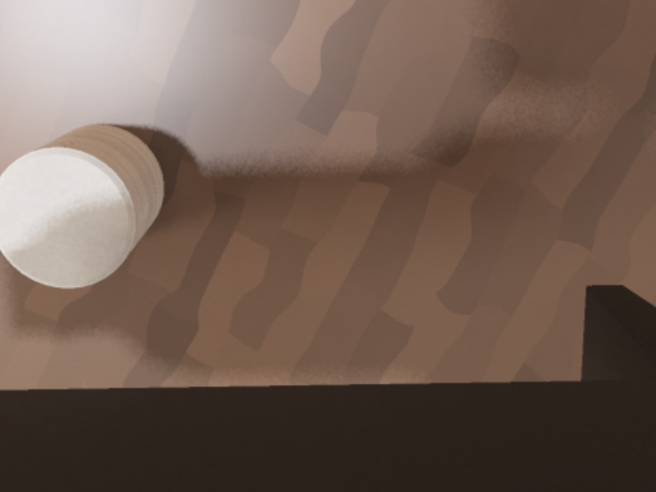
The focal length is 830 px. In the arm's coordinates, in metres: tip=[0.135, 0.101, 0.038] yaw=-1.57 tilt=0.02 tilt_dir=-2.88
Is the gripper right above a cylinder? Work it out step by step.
Cylinder: at (77, 205)
Spot straight below the gripper: (281, 259)
Offset right in the picture: about -0.034 m
Offset up in the picture: about 0.020 m
Picture right, in the arm's axes = (cos(yaw), sin(yaw)) = (cos(-1.57), sin(-1.57)) = (0.001, -1.000)
Picture up, in the arm's axes = (-sin(yaw), cos(yaw)) = (1.000, 0.001)
Move = offset right * picture right + offset up * picture up = -0.034 * (0.001, -1.000) + 0.020 * (1.000, 0.001) = (0.020, 0.034) m
Goal = tip + move = (0.135, 0.101) + (0.020, 0.034) = (0.155, 0.135) m
Distance to move = sqrt(0.020^2 + 0.034^2) = 0.039 m
Lined up (within 0.02 m)? 0.039 >= 0.02, so no
